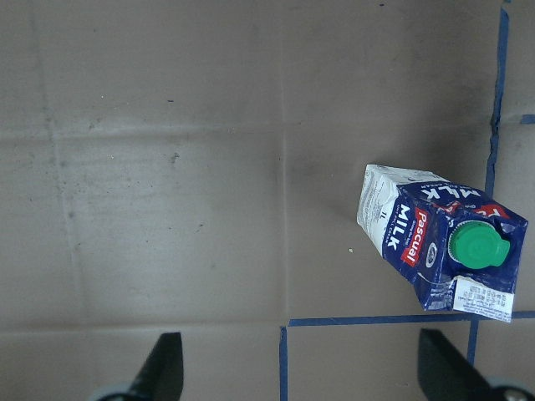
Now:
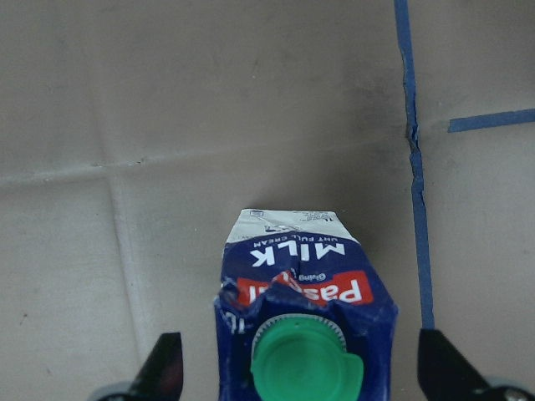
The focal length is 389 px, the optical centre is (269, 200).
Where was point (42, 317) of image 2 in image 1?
[214, 227]
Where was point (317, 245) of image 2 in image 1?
[461, 190]
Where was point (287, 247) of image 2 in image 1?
[445, 189]
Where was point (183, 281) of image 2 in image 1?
[318, 210]
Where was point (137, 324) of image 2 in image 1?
[281, 238]
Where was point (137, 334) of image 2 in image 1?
[280, 245]
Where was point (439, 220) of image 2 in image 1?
[502, 184]
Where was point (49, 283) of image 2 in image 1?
[223, 203]
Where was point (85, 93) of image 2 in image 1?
[268, 68]
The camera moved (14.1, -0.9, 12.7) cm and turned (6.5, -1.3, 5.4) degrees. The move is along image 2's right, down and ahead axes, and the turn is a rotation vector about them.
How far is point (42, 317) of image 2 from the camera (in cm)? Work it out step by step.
Match in image 1: (214, 227)
Lens distortion: small
With the camera's turn undone = (214, 227) rotated by (-6.5, 1.3, -5.4) degrees = (227, 276)
Disparity in x = 227 - 42 = 185 px
Pixels from centre = 227 - 269 = -42 px
Depth = (focal length * move right - pixels from centre * move ahead) / disparity = (389 * 14.1 - (-42) * 12.7) / 185 = (5484.9 - (-533.4)) / 185 = 6018.3 / 185 = 32.5 cm
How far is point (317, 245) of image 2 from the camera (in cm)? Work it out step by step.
Match in image 1: (461, 190)
Lens distortion: small
With the camera's turn undone = (461, 190) rotated by (-6.5, 1.3, -5.4) degrees = (473, 216)
Disparity in x = 473 - 317 = 156 px
Pixels from centre = 473 - 269 = 204 px
Depth = (focal length * move right - pixels from centre * move ahead) / disparity = (389 * 14.1 - 204 * 12.7) / 156 = (5484.9 - 2590.8) / 156 = 2894.1 / 156 = 18.6 cm
